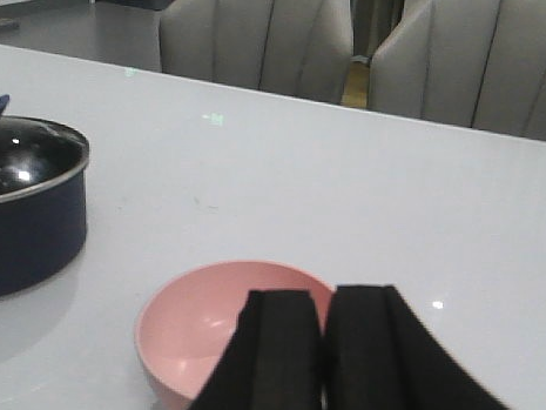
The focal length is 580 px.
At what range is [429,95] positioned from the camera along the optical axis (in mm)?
1279

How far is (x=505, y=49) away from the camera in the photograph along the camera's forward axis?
1.221m

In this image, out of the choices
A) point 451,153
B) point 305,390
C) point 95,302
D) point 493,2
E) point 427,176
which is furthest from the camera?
point 493,2

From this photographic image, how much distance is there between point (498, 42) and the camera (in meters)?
1.229

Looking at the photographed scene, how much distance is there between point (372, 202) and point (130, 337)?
1.033ft

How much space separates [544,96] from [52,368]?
1098 mm

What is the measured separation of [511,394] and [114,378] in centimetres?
27.3

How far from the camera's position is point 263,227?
22.97 inches

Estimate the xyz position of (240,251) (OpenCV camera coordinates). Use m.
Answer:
(-0.030, 0.043, 0.543)

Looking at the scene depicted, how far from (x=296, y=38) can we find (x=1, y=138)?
99.4 centimetres

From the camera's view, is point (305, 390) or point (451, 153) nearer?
point (305, 390)

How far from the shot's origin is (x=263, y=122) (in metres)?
0.839

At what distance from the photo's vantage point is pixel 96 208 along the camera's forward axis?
59.4 centimetres

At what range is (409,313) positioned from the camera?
10.1 centimetres

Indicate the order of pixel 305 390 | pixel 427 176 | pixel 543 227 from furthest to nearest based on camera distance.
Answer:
pixel 427 176
pixel 543 227
pixel 305 390

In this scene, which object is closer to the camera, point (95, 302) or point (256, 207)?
point (95, 302)

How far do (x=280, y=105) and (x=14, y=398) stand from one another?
2.036 feet

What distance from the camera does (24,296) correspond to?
18.47 inches

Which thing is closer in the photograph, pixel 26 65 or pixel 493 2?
pixel 26 65

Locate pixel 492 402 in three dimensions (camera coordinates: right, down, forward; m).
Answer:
(0.028, 0.025, 0.074)

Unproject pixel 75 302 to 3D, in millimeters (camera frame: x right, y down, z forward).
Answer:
(-153, 75, 468)

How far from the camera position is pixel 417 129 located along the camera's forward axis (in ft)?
2.806

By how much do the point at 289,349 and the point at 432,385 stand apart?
2.3 centimetres
